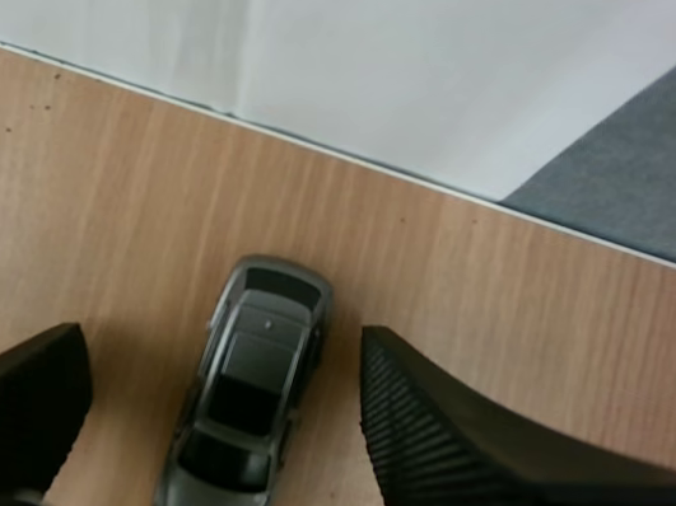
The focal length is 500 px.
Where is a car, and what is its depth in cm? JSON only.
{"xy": [269, 323], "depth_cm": 10.6}
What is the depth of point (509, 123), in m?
0.10
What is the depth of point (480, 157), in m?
0.12
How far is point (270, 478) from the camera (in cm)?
10.7
